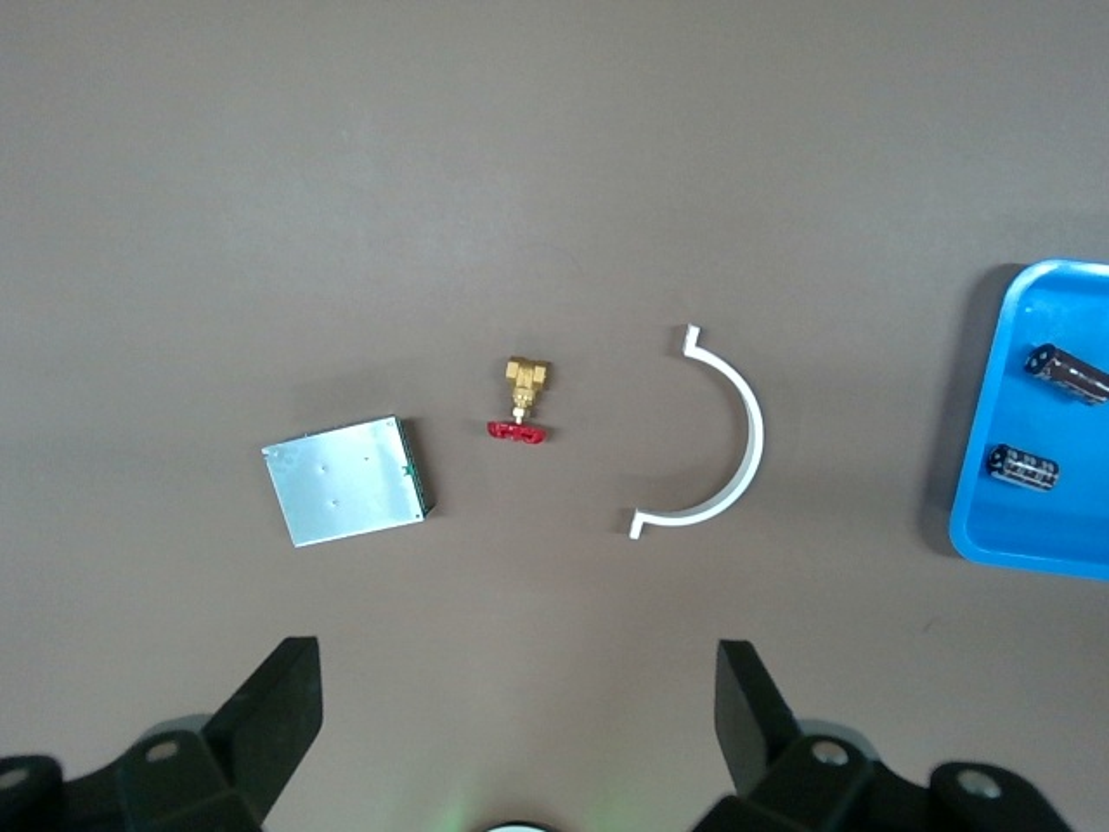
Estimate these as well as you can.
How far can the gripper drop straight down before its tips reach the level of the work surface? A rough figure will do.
The tool tip's height over the work surface is 46 centimeters.
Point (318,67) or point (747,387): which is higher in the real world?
The one that's higher is point (747,387).
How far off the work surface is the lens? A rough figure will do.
The camera is 61 centimeters above the work surface.
